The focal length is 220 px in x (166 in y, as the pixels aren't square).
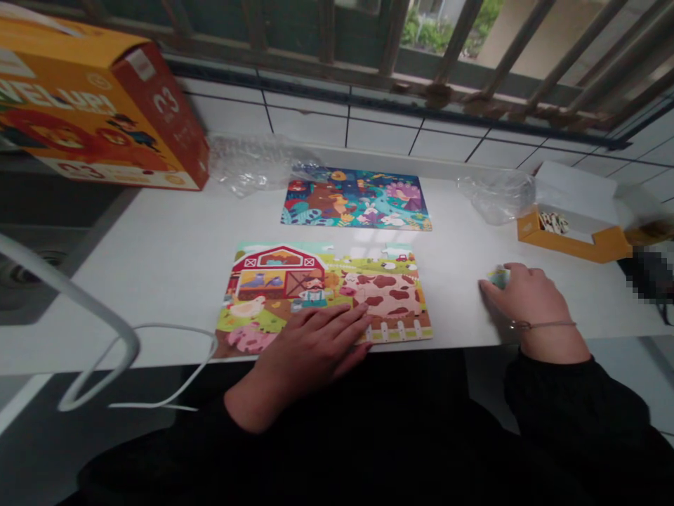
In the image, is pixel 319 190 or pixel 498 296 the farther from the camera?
pixel 319 190

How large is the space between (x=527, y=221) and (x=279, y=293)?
550 millimetres

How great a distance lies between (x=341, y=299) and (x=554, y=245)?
19.36 inches

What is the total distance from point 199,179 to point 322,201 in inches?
8.74

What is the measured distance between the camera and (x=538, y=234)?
41.1cm

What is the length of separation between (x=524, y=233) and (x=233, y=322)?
58.9 centimetres

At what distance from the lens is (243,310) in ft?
1.158

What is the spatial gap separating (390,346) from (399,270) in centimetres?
16.4

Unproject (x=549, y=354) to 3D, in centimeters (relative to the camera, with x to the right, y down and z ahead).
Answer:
(25.5, 16.5, 22.7)

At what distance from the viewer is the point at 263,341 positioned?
328mm

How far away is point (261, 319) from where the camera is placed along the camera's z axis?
34.5 cm

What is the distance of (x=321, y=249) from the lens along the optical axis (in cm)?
42.1

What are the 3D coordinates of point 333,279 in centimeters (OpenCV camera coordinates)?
(-0.4, 5.9, 38.5)

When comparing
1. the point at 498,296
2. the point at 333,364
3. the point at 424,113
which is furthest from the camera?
the point at 424,113

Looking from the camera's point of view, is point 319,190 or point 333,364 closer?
point 333,364

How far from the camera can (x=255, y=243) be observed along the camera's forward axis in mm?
416

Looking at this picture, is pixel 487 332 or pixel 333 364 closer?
pixel 333 364

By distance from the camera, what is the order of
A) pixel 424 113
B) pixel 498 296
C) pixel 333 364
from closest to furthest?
pixel 333 364 < pixel 498 296 < pixel 424 113

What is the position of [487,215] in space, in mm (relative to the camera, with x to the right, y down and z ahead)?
(364, -123, 489)

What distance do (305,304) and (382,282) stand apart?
0.132 metres

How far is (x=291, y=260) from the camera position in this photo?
0.404 metres

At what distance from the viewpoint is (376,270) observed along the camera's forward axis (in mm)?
395

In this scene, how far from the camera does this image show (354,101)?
415 mm
